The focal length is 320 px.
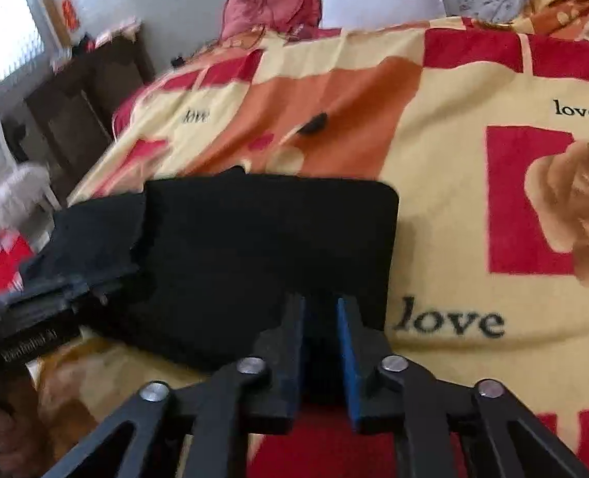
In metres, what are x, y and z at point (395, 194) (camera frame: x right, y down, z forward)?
(0.058, -0.026, 0.178)

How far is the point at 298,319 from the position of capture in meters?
0.11

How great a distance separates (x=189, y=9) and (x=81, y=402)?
6.050 feet

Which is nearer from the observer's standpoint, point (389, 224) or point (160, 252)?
point (389, 224)

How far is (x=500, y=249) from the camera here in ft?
0.51

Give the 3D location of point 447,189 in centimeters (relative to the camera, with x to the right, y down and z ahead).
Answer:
(10.5, -3.3, 19.8)

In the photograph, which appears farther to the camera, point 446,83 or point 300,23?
point 300,23

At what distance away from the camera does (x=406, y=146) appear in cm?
24.2

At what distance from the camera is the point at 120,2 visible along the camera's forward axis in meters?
1.40

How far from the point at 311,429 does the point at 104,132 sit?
283.4 cm

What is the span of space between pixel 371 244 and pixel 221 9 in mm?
1669

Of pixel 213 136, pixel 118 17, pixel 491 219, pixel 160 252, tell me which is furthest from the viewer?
pixel 118 17

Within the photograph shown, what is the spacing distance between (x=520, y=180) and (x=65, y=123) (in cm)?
260.3

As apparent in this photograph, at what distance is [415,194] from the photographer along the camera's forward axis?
0.670 feet

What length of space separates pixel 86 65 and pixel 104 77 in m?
0.54

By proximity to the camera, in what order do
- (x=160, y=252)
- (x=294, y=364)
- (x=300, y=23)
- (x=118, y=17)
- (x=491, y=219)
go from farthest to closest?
(x=118, y=17), (x=300, y=23), (x=160, y=252), (x=491, y=219), (x=294, y=364)

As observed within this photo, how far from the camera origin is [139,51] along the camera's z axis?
1611mm

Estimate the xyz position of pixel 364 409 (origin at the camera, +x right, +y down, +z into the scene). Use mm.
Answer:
(16, 41, 67)

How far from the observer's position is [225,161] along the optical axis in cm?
31.5

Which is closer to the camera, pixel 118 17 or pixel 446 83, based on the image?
pixel 446 83

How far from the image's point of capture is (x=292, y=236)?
0.17m

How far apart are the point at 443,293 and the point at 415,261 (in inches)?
1.04

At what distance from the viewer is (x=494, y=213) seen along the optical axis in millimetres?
171
